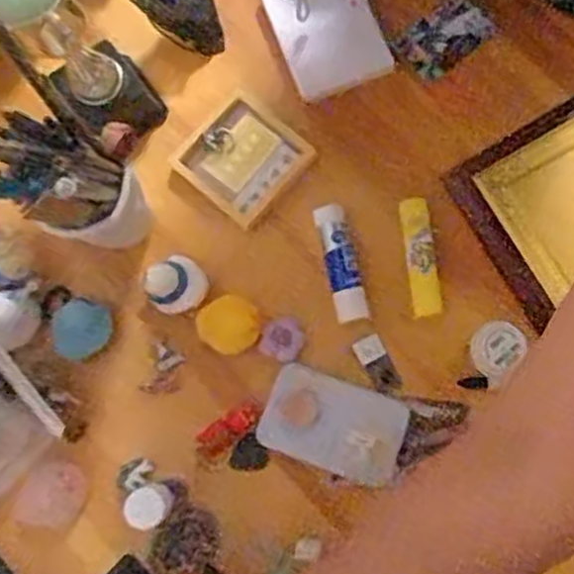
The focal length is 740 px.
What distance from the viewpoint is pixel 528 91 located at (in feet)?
2.09

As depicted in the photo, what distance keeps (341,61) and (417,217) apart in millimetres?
149

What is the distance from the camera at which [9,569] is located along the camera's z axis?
617 millimetres

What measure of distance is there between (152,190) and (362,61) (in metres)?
0.21

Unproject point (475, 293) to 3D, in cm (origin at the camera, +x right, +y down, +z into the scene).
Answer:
(15.4, 0.5, 60.1)

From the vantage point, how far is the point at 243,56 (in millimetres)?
658

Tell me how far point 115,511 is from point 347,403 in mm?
193

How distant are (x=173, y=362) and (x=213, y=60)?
26.2 cm

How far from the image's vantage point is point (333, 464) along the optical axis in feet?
1.88

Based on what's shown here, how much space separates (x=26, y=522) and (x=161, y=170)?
0.954ft

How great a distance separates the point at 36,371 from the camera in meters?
0.62

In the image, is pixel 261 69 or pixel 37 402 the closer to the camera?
pixel 37 402

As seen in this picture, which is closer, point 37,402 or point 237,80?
point 37,402

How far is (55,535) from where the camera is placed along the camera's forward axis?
61.1cm

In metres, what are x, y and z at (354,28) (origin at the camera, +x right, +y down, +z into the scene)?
(0.057, -0.219, 0.611)

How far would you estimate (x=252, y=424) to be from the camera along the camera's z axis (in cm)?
60.9

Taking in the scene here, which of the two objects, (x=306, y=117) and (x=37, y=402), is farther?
(x=306, y=117)

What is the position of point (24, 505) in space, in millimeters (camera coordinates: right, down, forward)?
(-195, 162, 608)

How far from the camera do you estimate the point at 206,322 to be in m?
0.61

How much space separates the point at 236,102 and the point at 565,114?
0.940ft

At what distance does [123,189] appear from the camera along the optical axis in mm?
542
